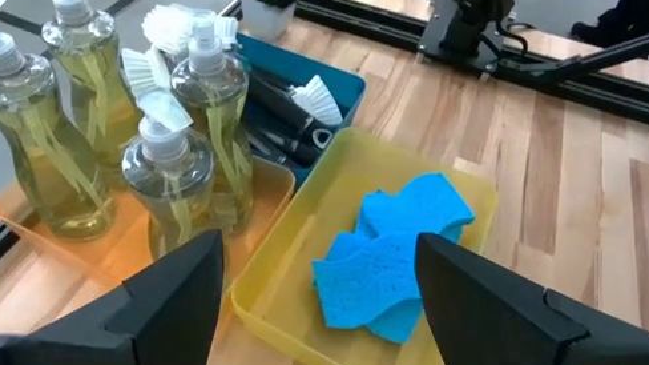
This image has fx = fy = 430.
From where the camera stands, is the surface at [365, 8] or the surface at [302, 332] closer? The surface at [302, 332], I think.
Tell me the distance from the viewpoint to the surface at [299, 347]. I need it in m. It's about 0.370 m away.
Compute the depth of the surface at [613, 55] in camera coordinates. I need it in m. Close to 0.662 m.
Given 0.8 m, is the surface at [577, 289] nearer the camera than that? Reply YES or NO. YES
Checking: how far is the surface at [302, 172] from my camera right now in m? It's about 0.482 m away.
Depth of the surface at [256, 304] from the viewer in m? It's about 0.437 m away.
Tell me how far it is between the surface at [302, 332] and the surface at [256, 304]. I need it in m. Straight line: 0.055 m.
